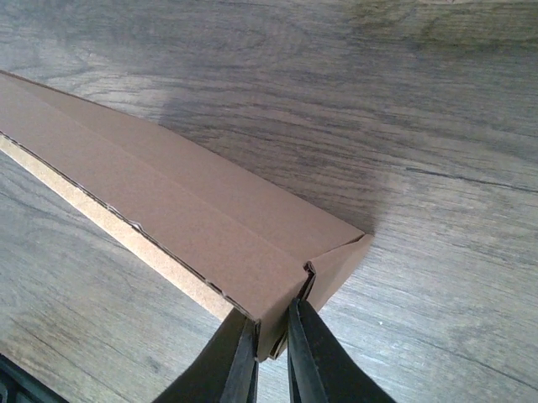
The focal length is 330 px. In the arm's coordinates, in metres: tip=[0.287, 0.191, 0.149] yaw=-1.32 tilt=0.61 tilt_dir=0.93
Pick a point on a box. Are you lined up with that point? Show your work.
Box: at (241, 243)
Going straight down, the gripper lands at: (272, 319)
Offset right in the image ≈ -0.012 m
Offset up in the image ≈ 0.022 m
Image right, in the arm's axes = (cos(yaw), sin(yaw)) = (cos(-1.32), sin(-1.32)) = (0.248, -0.969)
Image up, in the arm's axes = (-sin(yaw), cos(yaw)) = (0.969, 0.248)
Move = offset right × image right + offset up × image up = -0.012 × (0.248, -0.969) + 0.022 × (0.969, 0.248) = (0.018, 0.017) m
Goal = tip + move = (0.287, 0.191) + (0.018, 0.017) = (0.305, 0.208) m
Length of the move = √(0.018² + 0.017²) = 0.025 m
Lined up (within 0.02 m)? 0.025 ≥ 0.02, so no
